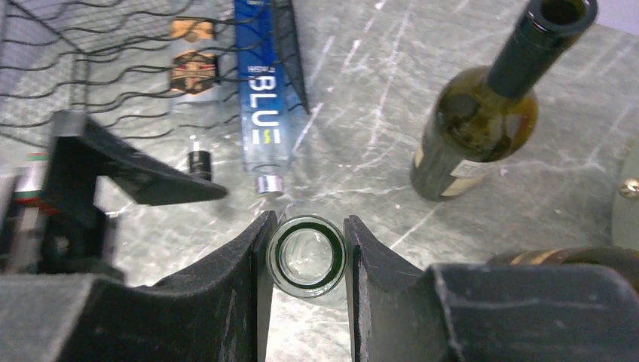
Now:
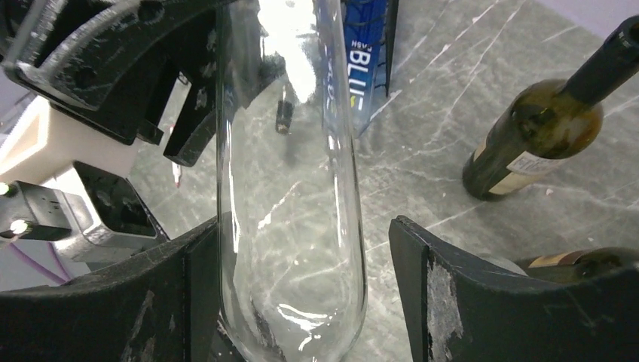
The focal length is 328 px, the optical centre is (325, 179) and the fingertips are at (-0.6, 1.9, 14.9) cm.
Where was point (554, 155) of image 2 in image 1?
[498, 156]
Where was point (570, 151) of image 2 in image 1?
[514, 146]
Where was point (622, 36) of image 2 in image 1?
[533, 19]
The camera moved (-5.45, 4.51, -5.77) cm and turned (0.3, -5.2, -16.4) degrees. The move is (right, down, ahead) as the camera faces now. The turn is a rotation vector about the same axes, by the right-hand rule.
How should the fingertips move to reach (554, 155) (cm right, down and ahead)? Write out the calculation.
Match in image 1: (498, 156)
Lens distortion: small
Without the rotation = (498, 156) rotated by (-0.3, 5.2, 16.4) degrees = (537, 213)
Parallax in y = 213 − 155 = 58 px
Pixels from centre = 213 − 179 = 34 px
Depth = (focal length × move down − pixels from centre × move ahead) / parallax = (328 × 4.51 − 34 × (-5.77)) / 58 = (1479.28 − (-196.18)) / 58 = 1675.46 / 58 = 28.9 cm
Right of the camera ≈ 20.5 cm
Down from the camera ≈ -2.1 cm
Offset = (right, down, depth) − fingertips = (20.5, -2.1, 28.9) − (-0.6, 1.9, 14.9) = (21.1, -4.0, 14.0) cm
Between the fingers? no
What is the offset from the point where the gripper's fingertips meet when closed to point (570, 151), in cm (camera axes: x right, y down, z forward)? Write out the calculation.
Match in image 1: (514, 146)
Lens distortion: small
Without the rotation = (514, 146) rotated by (-0.3, 5.2, 16.4) degrees = (557, 208)
Parallax in y = 208 − 151 = 57 px
Pixels from centre = 208 − 179 = 29 px
Depth = (focal length × move down − pixels from centre × move ahead) / parallax = (328 × 4.51 − 29 × (-5.77)) / 57 = (1479.28 − (-167.33)) / 57 = 1646.61 / 57 = 28.9 cm
Right of the camera ≈ 21.9 cm
Down from the camera ≈ -2.5 cm
Offset = (right, down, depth) − fingertips = (21.9, -2.5, 28.9) − (-0.6, 1.9, 14.9) = (22.5, -4.4, 14.0) cm
Between the fingers? no
